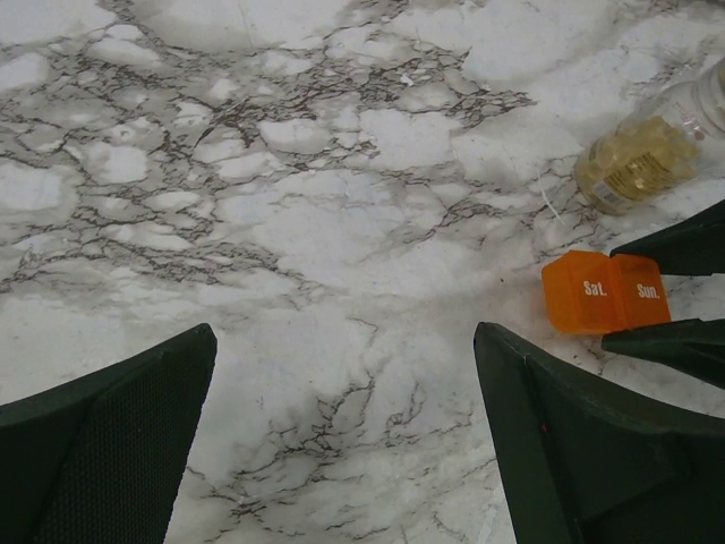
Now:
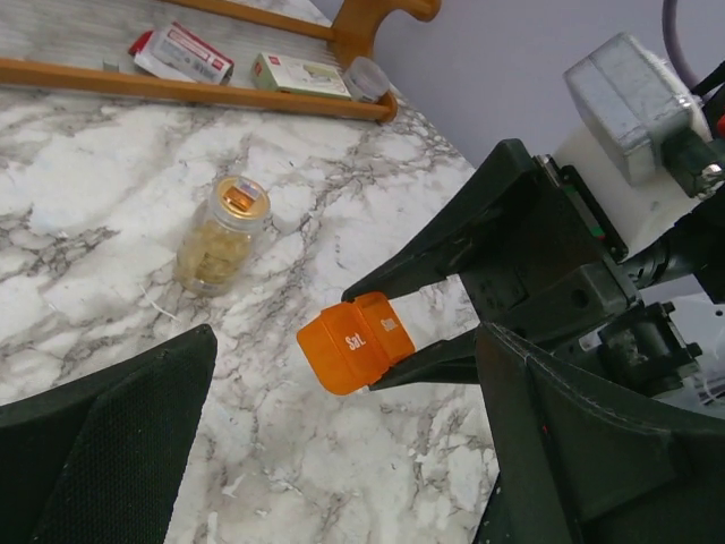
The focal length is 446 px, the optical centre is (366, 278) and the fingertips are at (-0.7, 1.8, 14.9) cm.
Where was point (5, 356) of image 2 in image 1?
[405, 183]
